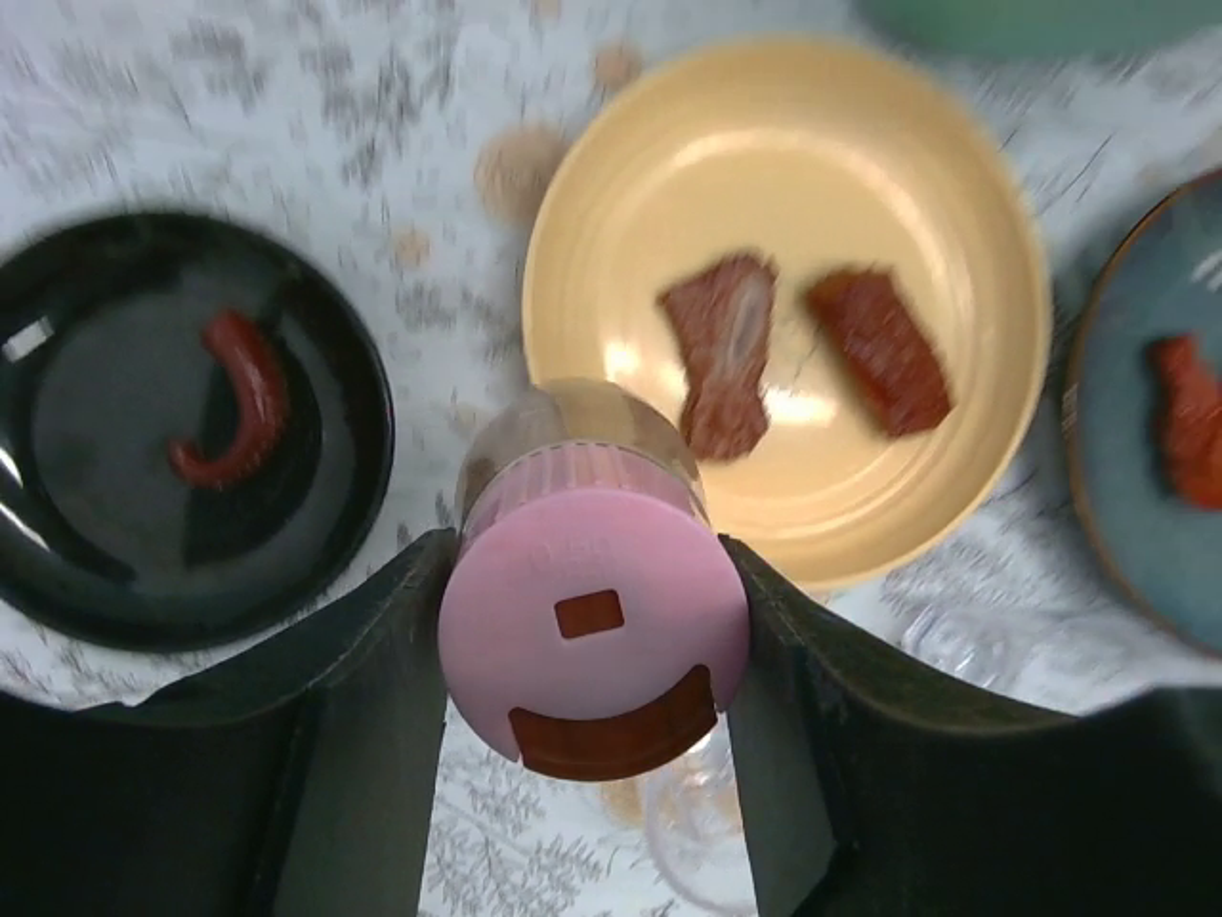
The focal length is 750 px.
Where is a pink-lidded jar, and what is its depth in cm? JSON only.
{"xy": [592, 631], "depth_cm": 11.5}
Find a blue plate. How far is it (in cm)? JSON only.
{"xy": [1159, 285], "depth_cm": 30.5}
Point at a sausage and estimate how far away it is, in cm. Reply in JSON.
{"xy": [235, 342], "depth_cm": 24.8}
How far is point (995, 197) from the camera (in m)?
0.282
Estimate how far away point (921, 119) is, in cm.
27.9
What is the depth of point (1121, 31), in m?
0.283
